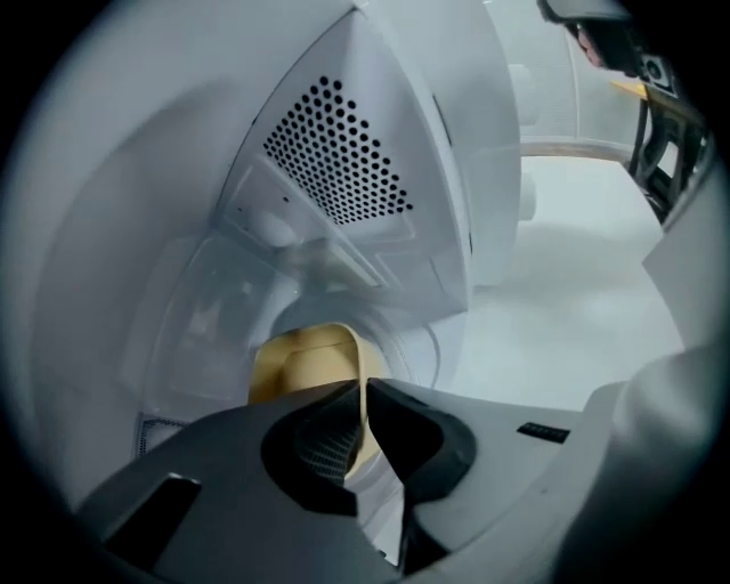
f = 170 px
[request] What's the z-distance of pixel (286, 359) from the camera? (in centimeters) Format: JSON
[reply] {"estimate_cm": 18.8}
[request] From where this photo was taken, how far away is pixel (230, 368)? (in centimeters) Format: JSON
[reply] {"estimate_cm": 21.1}
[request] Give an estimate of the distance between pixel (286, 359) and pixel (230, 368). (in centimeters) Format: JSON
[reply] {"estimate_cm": 12.0}
